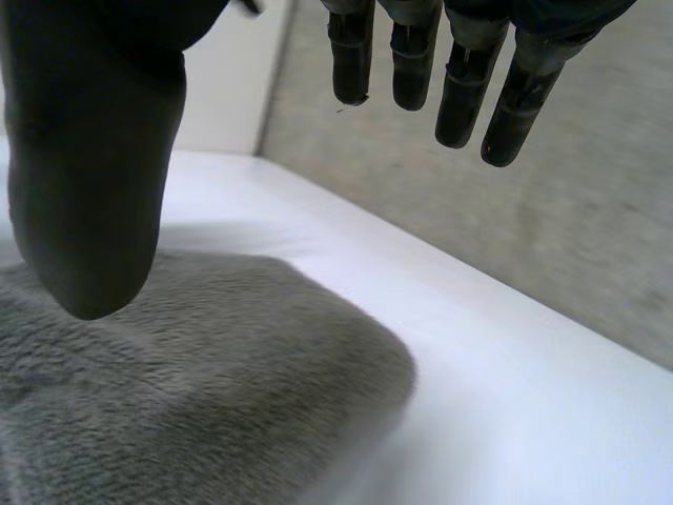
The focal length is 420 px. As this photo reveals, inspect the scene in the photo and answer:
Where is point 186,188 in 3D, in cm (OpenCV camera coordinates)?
(-22.8, -9.4, 64.6)

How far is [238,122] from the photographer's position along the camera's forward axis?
2.870 ft

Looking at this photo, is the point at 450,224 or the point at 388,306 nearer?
the point at 388,306

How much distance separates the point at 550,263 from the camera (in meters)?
0.59

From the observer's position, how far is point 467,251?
0.67 metres

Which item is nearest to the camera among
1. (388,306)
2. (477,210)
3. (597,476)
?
(597,476)

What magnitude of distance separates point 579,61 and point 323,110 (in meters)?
0.45

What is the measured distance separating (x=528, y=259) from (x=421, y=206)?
0.19m

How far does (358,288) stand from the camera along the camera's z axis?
492 mm

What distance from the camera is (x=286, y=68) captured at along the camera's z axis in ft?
2.90

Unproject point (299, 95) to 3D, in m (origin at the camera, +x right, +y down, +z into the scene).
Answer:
(-0.071, -0.323, 0.870)

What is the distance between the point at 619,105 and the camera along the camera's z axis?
0.52m

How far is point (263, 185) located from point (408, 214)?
268mm

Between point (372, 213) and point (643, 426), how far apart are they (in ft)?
1.65

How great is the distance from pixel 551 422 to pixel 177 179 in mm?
599

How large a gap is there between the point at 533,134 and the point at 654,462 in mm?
422

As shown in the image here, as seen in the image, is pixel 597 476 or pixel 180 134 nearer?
pixel 597 476

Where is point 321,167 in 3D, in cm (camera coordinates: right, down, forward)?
(-2.4, -16.6, 85.0)

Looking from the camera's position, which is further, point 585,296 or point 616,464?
point 585,296

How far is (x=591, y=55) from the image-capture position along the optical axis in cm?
53.5

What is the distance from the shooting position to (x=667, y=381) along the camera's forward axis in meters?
0.49

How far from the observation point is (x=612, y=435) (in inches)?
14.40

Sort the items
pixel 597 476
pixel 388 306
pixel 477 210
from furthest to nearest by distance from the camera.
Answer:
pixel 477 210
pixel 388 306
pixel 597 476
